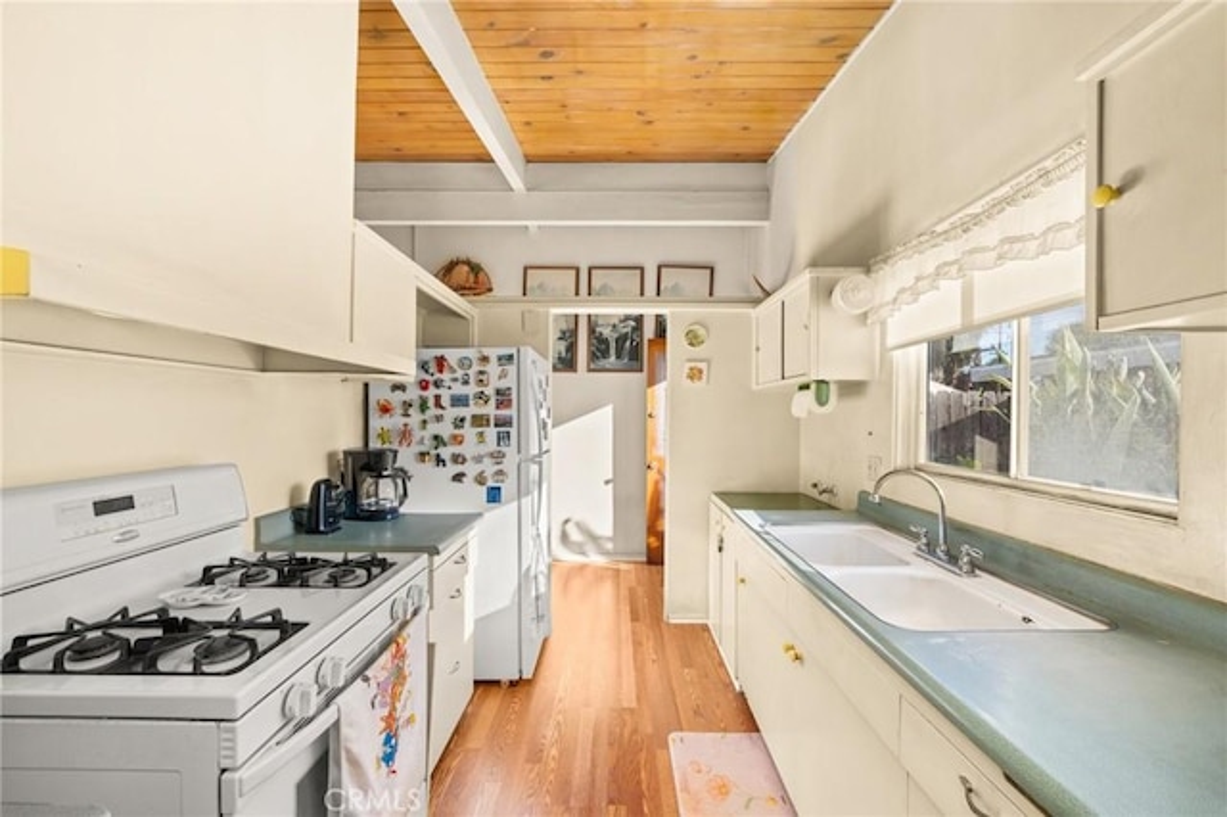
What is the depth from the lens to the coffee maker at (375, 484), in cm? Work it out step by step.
Edge pixels: (375, 447), (375, 521)
True span parallel to the image plane ≈ 30.9 cm
Span in pixels = 521 - 447 = 74 px
Focal length ≈ 560 px
Distance = focal length * true span / span in pixels = 560 * 30.9 / 74 = 233.8 cm
